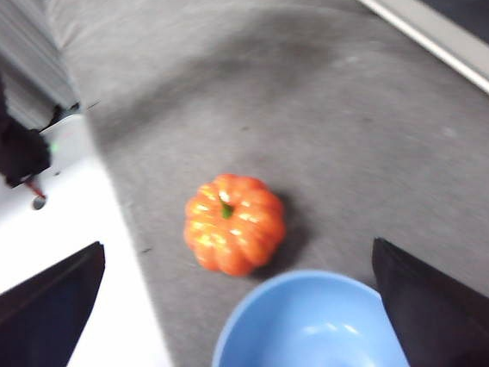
The Euclidean distance from the pumpkin at (234, 231) to the blue bowl at (305, 319) measures 3.3 inches.
The pumpkin at (234, 231) measures 3.2 inches across.
The range from the camera to the blue bowl at (305, 319) is 11.4 inches.
The pumpkin at (234, 231) has a depth from the camera of 11.8 inches.
